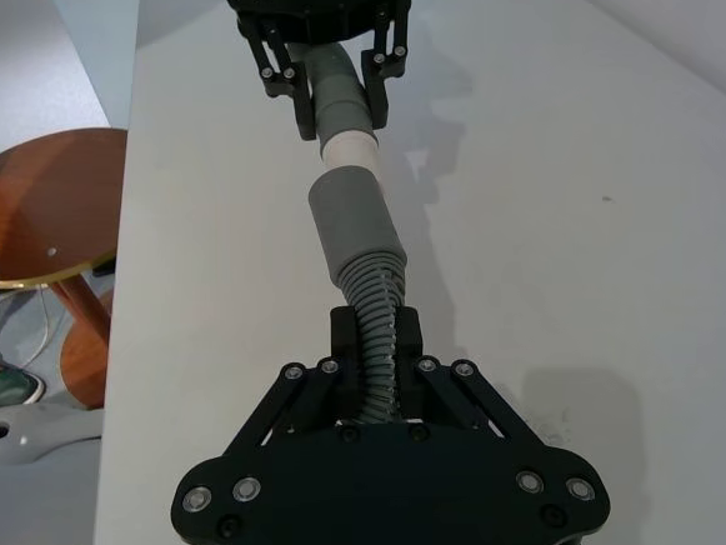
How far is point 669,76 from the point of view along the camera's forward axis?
0.380 m

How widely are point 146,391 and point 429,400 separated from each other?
173mm

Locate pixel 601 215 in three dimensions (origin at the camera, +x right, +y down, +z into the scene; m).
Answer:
(0.149, -0.036, 0.306)

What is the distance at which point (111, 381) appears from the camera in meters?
0.259

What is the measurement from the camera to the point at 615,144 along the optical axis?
339 millimetres

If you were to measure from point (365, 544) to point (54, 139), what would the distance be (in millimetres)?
982

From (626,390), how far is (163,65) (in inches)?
17.50

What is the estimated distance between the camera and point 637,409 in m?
0.242

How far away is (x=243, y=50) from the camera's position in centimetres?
44.1

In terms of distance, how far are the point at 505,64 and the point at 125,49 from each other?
0.680m

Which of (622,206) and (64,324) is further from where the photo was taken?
(64,324)

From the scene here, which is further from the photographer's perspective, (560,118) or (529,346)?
(560,118)

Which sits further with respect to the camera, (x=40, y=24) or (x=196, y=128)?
(x=40, y=24)

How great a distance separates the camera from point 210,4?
19.91 inches

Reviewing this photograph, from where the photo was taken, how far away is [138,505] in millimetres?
219

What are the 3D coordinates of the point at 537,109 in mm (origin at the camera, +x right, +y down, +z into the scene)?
(131, -122, 366)

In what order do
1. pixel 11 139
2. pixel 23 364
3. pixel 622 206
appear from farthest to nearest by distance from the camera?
1. pixel 11 139
2. pixel 23 364
3. pixel 622 206

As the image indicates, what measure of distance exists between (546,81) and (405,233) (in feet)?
0.614

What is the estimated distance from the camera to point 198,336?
10.61 inches

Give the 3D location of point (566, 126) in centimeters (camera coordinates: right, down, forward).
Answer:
(14.6, -10.5, 35.2)

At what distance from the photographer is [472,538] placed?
3.80 inches

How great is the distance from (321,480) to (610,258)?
24.3cm

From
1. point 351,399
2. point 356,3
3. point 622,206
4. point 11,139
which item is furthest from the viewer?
point 11,139
